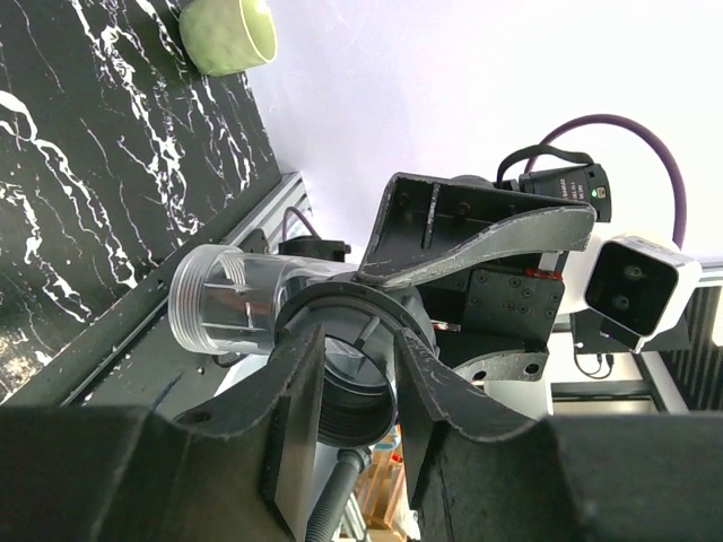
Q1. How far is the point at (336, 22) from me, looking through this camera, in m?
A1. 0.657 m

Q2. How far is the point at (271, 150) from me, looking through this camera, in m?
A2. 0.757 m

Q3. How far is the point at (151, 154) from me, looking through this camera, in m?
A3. 0.451 m

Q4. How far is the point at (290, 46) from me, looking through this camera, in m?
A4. 0.685 m

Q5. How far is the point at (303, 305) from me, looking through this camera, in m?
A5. 0.162 m

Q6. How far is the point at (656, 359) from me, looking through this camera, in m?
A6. 4.730 m

